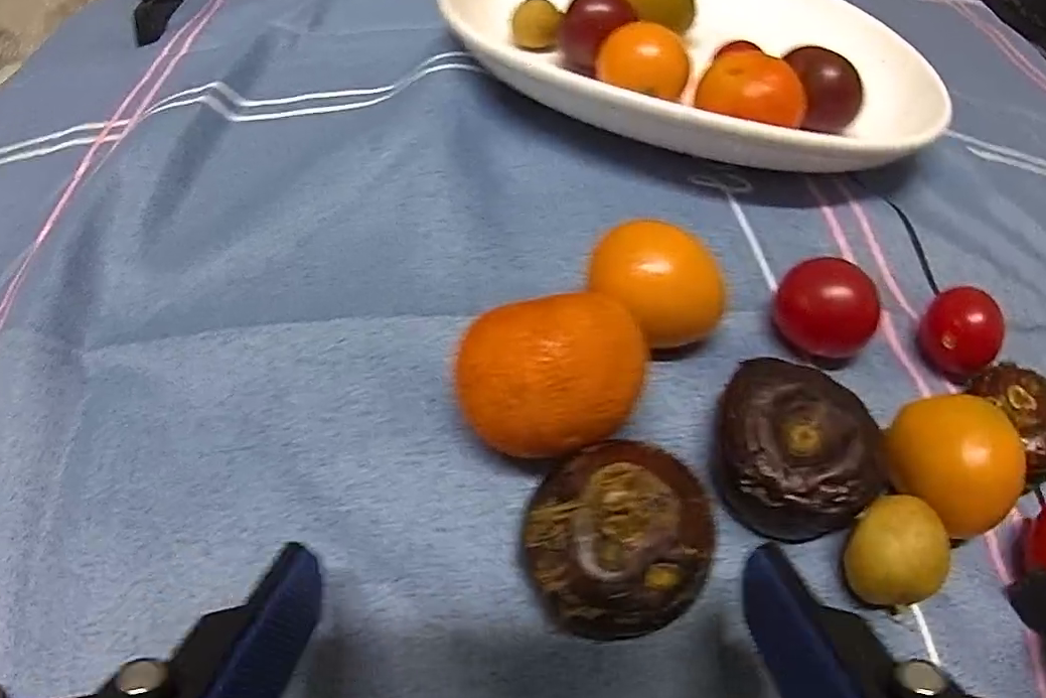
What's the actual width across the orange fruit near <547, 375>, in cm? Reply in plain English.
Probably around 4.2 cm.
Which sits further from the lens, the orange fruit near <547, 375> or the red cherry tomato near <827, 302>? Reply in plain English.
Probably the red cherry tomato.
